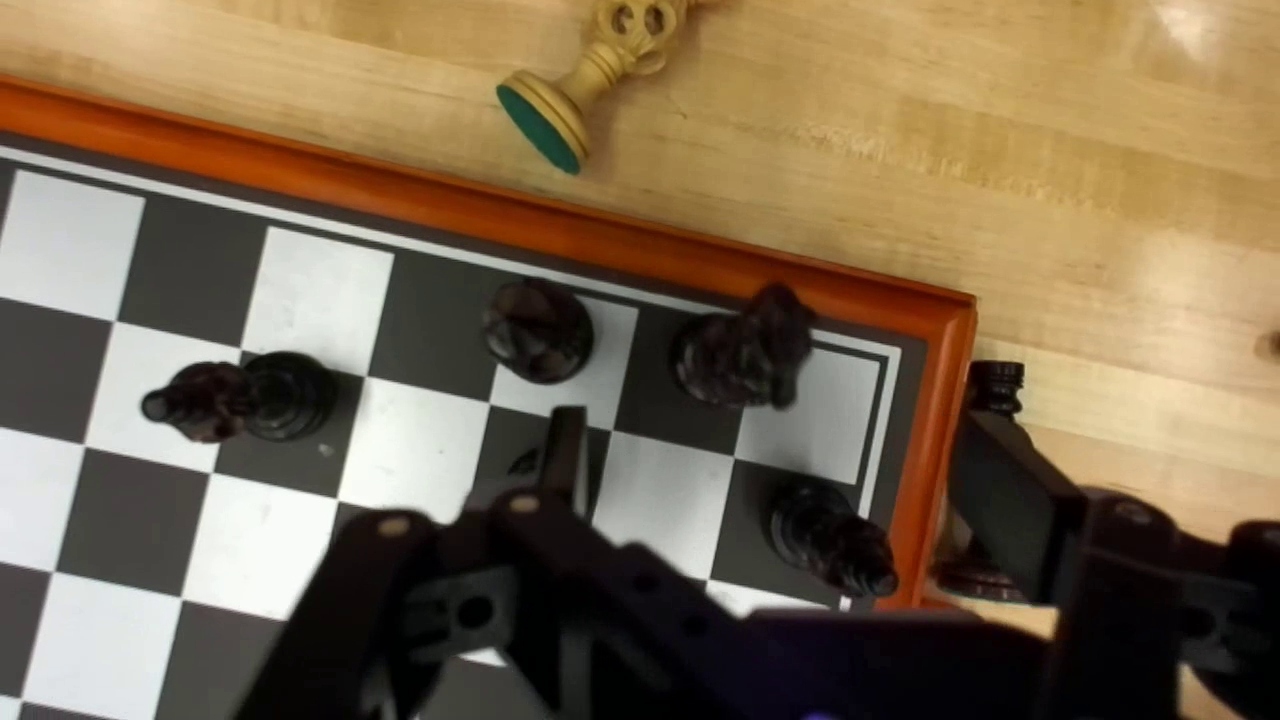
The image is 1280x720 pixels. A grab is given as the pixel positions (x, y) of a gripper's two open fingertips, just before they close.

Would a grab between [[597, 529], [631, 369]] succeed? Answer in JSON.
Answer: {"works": false, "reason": "misses"}

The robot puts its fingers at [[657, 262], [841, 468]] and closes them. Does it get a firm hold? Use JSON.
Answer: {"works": true}

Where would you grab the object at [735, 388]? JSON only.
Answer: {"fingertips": [[662, 250], [838, 476]]}

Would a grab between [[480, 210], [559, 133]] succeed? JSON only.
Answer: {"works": false, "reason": "finger_hits_object"}

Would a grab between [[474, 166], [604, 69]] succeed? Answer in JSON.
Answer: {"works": true}

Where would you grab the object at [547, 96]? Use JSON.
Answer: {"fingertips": [[514, 171], [592, 94]]}

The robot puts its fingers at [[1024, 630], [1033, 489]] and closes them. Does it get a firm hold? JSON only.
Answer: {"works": false, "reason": "misses"}

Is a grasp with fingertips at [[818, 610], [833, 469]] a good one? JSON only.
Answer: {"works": true}

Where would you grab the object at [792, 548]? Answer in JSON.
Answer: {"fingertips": [[796, 608], [886, 486]]}

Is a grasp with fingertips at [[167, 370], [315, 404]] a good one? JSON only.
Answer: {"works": true}

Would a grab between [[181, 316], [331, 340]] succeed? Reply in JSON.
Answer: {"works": false, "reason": "slips"}

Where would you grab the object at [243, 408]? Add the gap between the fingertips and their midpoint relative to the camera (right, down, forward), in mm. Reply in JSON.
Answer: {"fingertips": [[157, 341], [316, 452]], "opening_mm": 51, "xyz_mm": [-106, 9, 193]}

